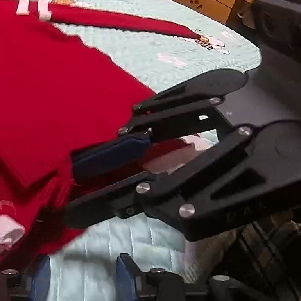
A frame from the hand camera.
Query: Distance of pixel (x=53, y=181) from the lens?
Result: It's about 0.19 metres away.
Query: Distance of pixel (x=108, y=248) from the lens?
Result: It's about 0.18 metres away.
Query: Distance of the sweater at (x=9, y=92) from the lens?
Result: It's about 0.25 metres away.
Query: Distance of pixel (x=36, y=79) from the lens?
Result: It's about 0.29 metres away.
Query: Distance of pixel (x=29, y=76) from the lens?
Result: It's about 0.29 metres away.
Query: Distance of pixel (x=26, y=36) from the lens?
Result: It's about 0.37 metres away.
